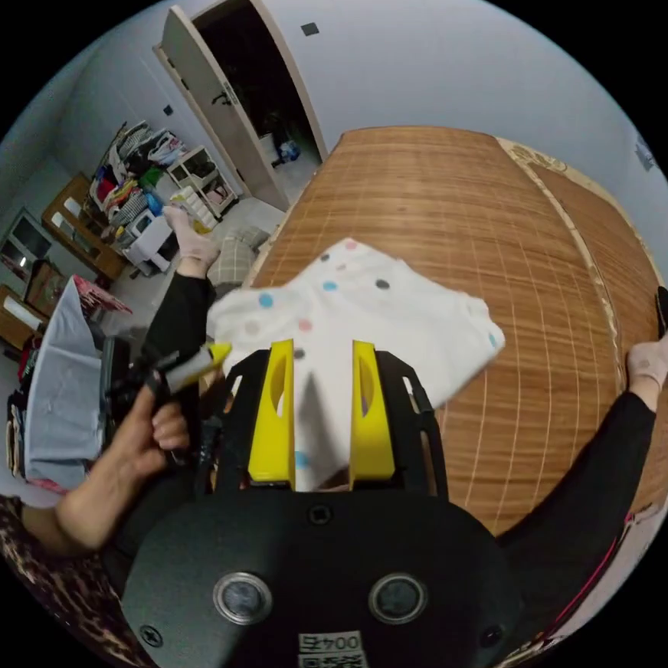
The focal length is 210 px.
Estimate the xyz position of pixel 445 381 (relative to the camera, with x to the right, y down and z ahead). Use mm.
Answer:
(158, 65, 275)

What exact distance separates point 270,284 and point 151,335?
339 mm

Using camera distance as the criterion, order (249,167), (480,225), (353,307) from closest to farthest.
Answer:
1. (353,307)
2. (480,225)
3. (249,167)

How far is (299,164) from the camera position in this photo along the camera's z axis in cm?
269.8

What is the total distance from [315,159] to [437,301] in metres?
3.535

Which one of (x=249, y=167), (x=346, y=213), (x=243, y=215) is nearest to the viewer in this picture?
(x=346, y=213)

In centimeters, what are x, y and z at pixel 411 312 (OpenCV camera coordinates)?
(12.7, -3.6, 33.9)

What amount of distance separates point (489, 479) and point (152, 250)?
2.994 m

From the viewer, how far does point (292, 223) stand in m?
0.585

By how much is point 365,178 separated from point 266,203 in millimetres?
1984

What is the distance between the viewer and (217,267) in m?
0.654

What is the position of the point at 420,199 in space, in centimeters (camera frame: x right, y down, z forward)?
(24.6, -38.6, 52.2)

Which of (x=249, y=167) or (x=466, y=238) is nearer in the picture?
(x=466, y=238)

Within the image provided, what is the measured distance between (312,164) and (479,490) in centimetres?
365.3

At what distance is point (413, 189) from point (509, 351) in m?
0.535

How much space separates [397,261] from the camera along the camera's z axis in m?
0.391

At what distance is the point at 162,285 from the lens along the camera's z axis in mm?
1967

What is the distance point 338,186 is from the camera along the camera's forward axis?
63.7cm

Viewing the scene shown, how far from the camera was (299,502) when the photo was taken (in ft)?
0.144

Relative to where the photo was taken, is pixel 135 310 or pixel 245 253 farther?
pixel 135 310

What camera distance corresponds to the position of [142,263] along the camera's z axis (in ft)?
6.287

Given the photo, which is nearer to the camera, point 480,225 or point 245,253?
point 480,225

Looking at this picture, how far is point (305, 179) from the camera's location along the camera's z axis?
2.355 m
